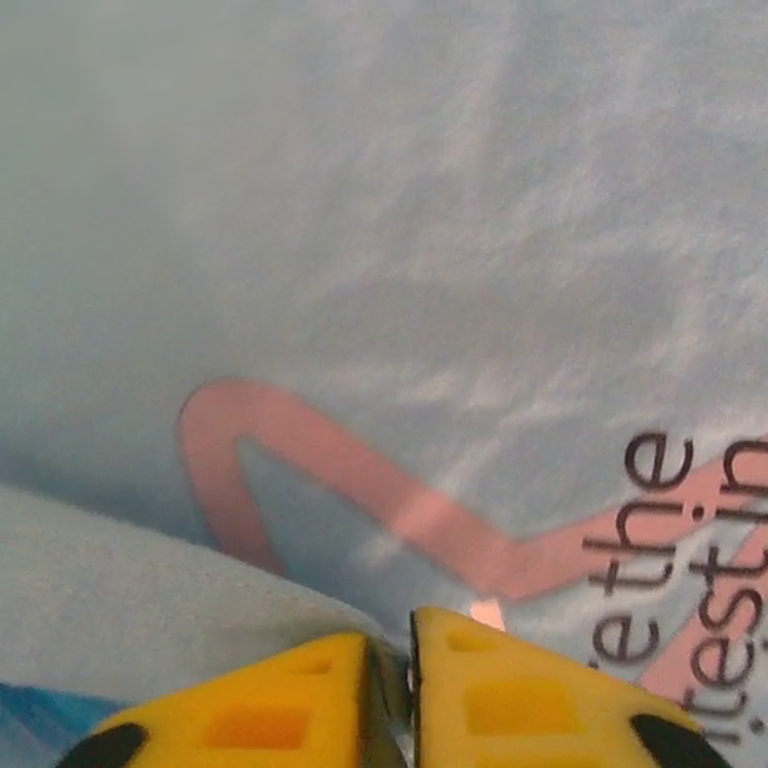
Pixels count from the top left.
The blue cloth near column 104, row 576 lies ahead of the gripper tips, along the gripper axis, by 3.0 cm.
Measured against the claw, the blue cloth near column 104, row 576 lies left.
